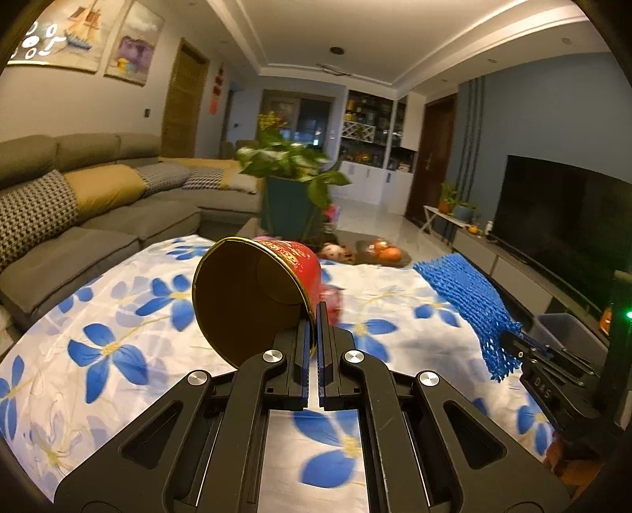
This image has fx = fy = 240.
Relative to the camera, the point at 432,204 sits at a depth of 3.3 metres.
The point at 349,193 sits 4.7 metres from the camera.
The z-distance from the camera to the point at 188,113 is 2.5 metres.
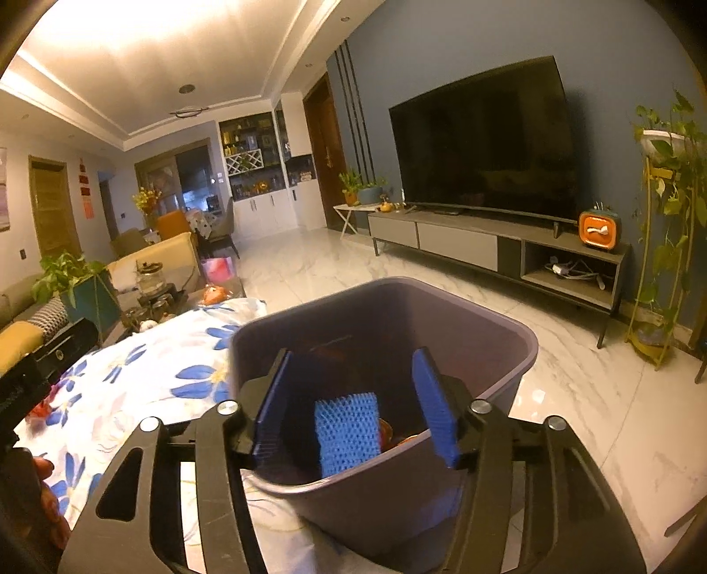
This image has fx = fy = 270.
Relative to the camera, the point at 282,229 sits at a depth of 4.7 metres.
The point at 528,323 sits 1.0 metres from the camera.
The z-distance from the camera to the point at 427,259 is 2.1 metres.
